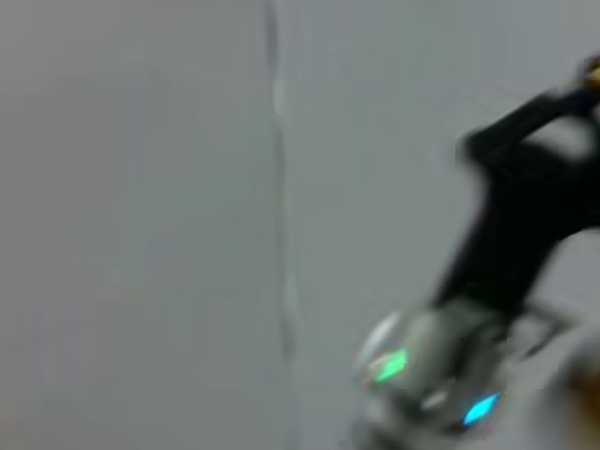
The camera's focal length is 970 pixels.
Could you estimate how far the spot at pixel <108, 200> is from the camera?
The spot at pixel <108, 200> sits about 88.2 cm away.

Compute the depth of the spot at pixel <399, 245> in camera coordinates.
Approximately 90.6 cm.

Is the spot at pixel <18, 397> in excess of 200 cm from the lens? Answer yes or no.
no

